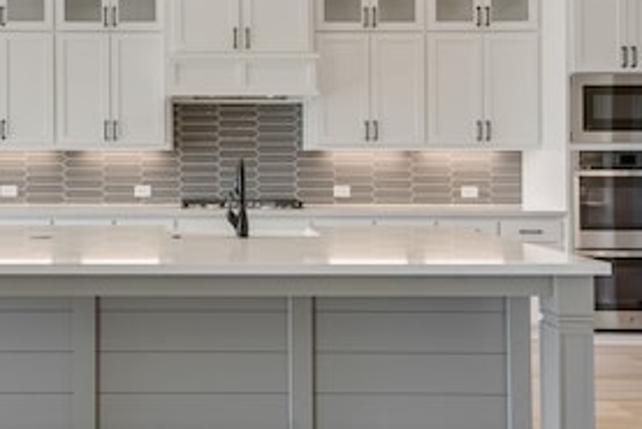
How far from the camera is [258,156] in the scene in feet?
21.1

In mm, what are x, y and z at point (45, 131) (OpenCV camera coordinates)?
(-1879, -567, 5797)

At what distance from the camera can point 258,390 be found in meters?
3.29

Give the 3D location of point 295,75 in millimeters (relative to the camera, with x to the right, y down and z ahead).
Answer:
(-178, -937, 5903)

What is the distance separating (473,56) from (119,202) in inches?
106

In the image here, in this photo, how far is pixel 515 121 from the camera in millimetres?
6276

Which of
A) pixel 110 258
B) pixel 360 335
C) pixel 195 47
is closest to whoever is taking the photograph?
pixel 110 258

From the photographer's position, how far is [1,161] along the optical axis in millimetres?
6121

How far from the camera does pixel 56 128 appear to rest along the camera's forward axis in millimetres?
5818

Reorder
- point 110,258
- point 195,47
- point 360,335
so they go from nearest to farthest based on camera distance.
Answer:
point 110,258 < point 360,335 < point 195,47

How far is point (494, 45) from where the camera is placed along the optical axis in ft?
20.4

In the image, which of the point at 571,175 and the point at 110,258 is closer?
the point at 110,258

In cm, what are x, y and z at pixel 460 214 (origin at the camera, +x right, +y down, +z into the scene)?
(89, -1, 595)

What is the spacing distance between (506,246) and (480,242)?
19cm

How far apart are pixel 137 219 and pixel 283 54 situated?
4.82 feet

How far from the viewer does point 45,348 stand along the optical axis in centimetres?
318

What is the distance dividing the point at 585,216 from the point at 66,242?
3.76 m

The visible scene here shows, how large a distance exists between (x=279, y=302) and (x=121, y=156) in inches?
131

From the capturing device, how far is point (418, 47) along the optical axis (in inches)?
242

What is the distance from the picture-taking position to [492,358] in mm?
3373

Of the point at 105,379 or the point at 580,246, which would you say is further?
the point at 580,246

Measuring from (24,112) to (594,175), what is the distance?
3.78 meters

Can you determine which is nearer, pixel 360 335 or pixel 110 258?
pixel 110 258
